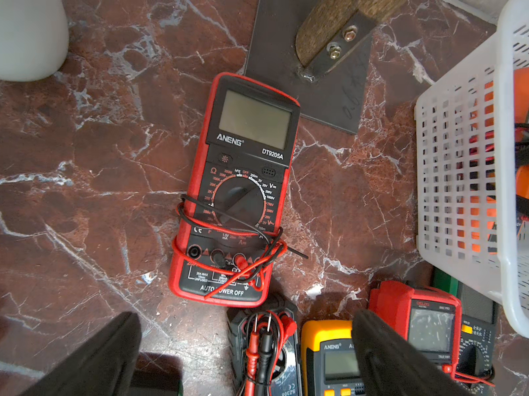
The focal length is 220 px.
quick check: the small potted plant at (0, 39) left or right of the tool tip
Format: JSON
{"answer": "left"}

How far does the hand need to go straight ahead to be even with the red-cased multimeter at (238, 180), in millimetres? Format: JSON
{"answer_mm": 114}

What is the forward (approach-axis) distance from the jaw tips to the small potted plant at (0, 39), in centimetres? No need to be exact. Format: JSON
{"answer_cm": 9}

